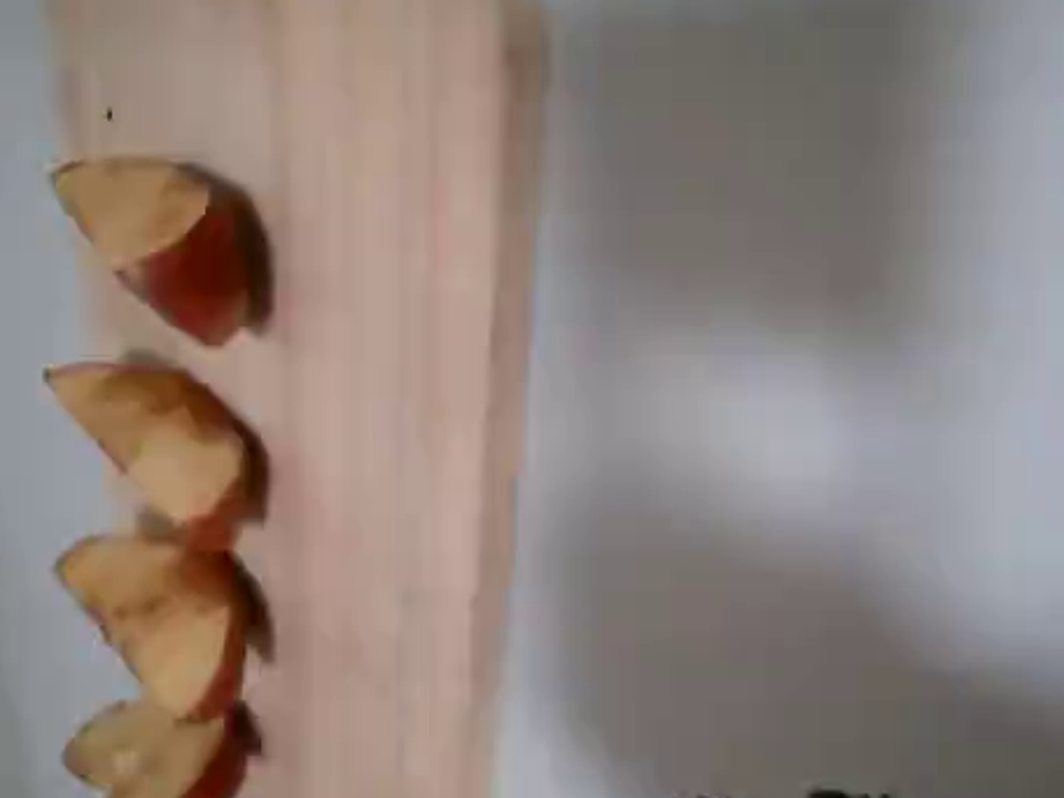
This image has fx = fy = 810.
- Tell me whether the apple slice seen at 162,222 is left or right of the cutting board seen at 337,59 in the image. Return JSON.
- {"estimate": "left"}
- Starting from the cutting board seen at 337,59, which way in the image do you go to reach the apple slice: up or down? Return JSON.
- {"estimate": "down"}
